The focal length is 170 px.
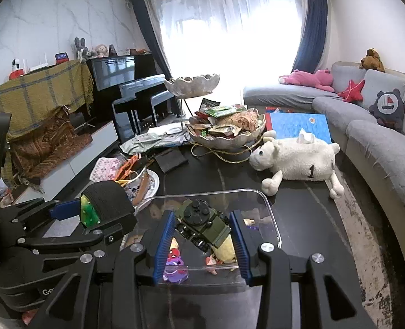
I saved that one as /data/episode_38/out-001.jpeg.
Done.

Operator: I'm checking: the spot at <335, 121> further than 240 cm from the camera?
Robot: No
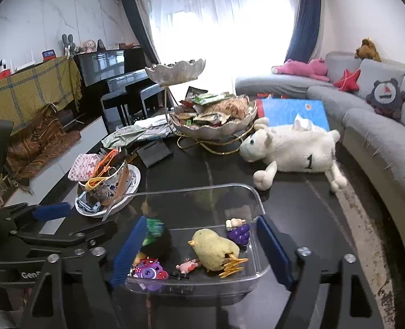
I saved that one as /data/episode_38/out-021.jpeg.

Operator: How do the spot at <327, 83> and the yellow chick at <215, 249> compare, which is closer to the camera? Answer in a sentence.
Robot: The nearer to the camera, of the spot at <327, 83> and the yellow chick at <215, 249>, is the yellow chick at <215, 249>.
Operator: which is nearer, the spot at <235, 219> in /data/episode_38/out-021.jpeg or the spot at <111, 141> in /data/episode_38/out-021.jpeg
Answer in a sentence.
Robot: Between the spot at <235, 219> in /data/episode_38/out-021.jpeg and the spot at <111, 141> in /data/episode_38/out-021.jpeg, the one closer to the camera is the spot at <235, 219> in /data/episode_38/out-021.jpeg.
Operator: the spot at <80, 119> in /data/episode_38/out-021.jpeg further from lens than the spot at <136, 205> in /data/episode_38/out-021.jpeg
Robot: Yes
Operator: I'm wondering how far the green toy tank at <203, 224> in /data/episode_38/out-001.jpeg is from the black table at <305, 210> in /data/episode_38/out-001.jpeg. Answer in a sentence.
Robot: The distance from the black table at <305, 210> in /data/episode_38/out-001.jpeg to the green toy tank at <203, 224> in /data/episode_38/out-001.jpeg is 36 cm.
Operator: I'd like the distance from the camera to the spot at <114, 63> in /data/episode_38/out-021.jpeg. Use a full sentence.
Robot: The distance between the camera and the spot at <114, 63> in /data/episode_38/out-021.jpeg comes out to 177 cm.
